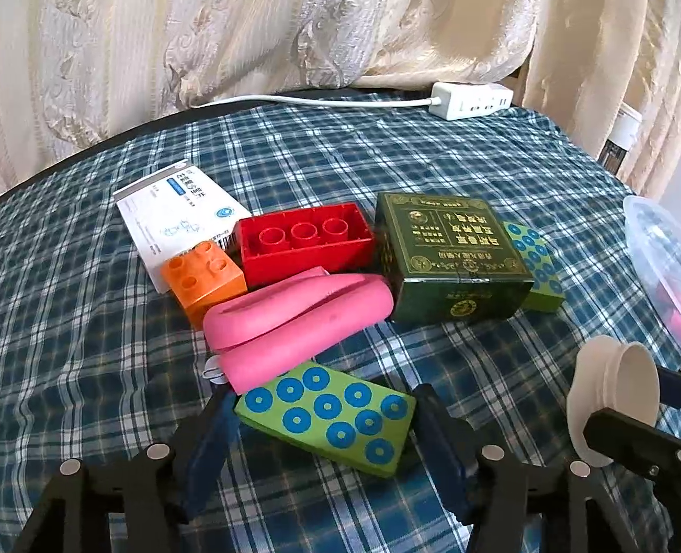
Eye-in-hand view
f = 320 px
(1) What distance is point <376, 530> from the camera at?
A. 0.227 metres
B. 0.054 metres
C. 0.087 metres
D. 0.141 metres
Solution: C
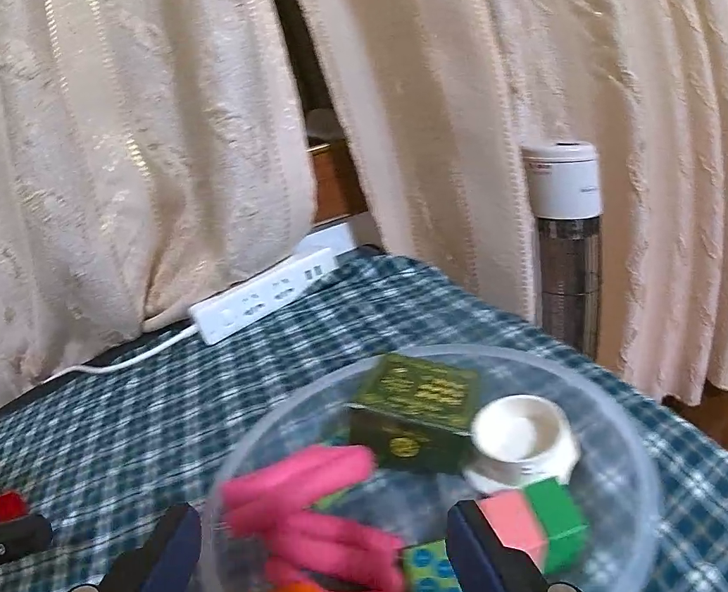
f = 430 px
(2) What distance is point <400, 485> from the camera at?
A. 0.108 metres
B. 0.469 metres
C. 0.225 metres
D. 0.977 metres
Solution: C
